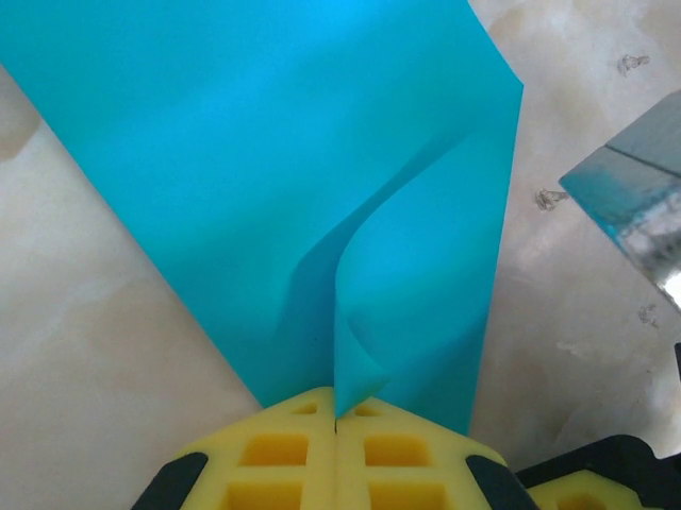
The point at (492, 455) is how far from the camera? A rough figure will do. approximately 0.06 metres
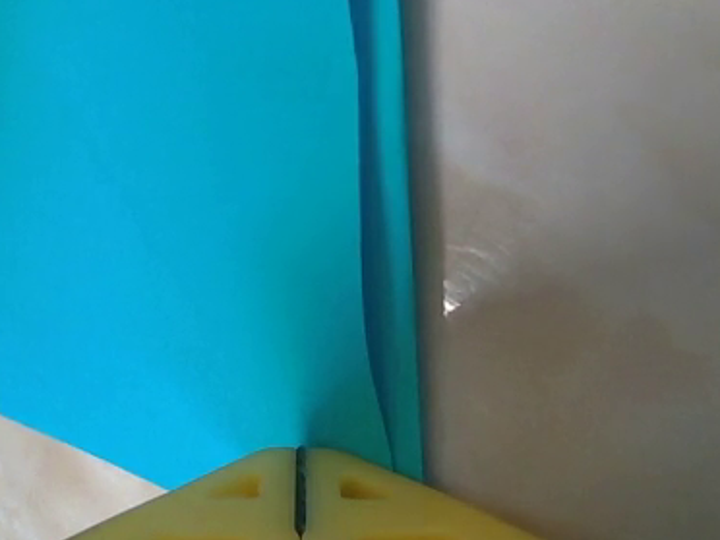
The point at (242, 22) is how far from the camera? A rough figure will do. approximately 0.08 metres
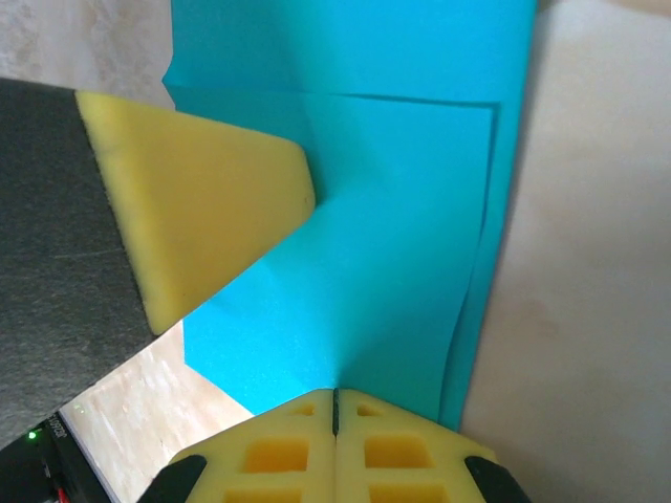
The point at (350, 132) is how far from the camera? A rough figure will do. approximately 0.08 metres
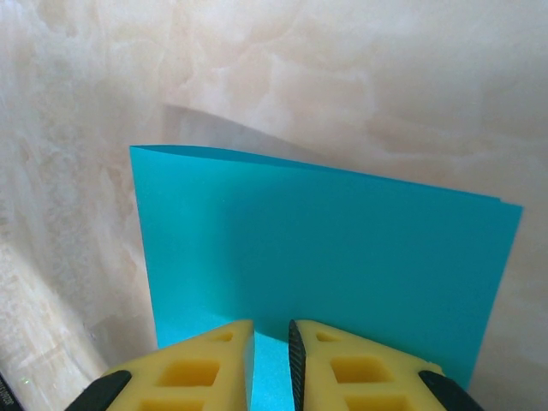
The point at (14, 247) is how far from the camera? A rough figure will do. approximately 0.24 metres
